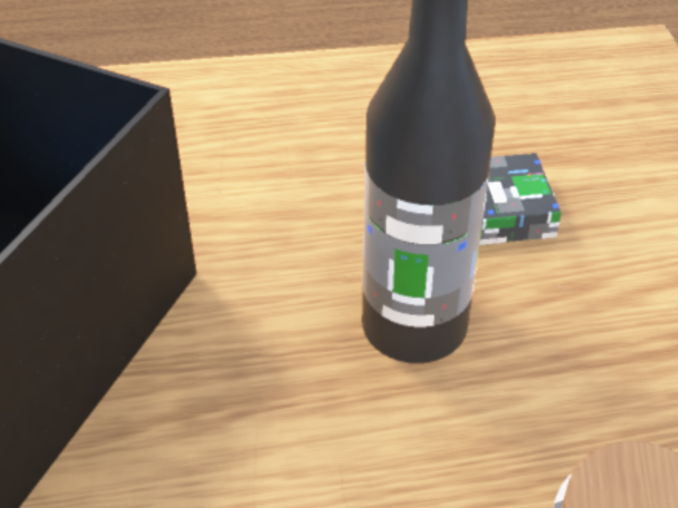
Q1. Is the bottle @ (427, 165) in excess of 1000 millimetres from the lens? (Y/N)
A1. N.

Q2. how far is it the surface at (593, 399) to the bottle @ (427, 165)
A2. 220 millimetres.

Q3. Could you tell me how far apart the surface at (150, 122) and the surface at (654, 212) really are?
A3. 409 millimetres.

Q4. how far away is the surface at (2, 423) from the camera in this shot
A4. 576 millimetres.

